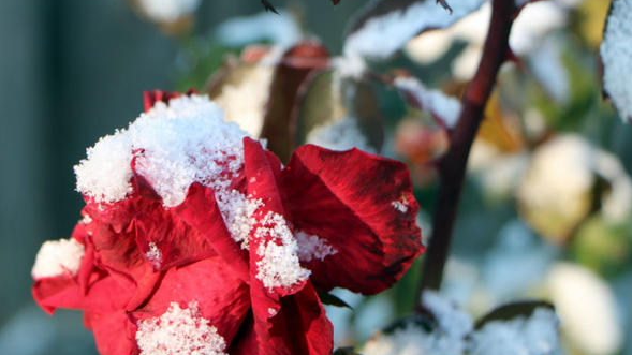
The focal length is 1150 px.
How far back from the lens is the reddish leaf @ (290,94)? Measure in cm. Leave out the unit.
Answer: 26.5
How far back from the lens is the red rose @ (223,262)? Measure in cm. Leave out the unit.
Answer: 19.0
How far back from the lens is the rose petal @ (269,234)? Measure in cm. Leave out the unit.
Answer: 18.6
